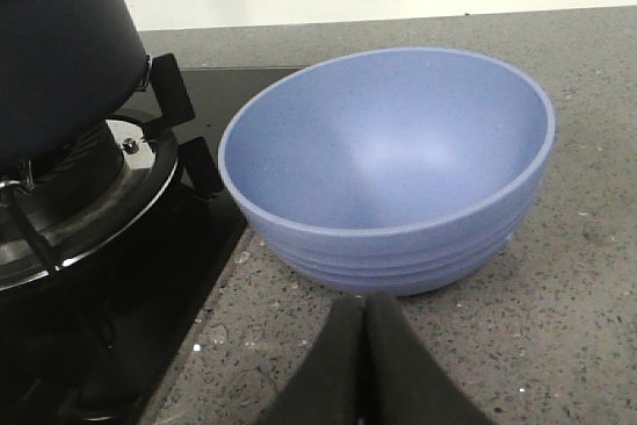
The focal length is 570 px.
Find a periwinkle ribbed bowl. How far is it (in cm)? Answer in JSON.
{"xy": [384, 168], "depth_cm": 31.4}
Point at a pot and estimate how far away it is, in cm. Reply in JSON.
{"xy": [67, 50], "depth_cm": 27.6}
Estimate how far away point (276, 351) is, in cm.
25.5
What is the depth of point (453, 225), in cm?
19.8
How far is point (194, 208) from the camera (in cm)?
34.0
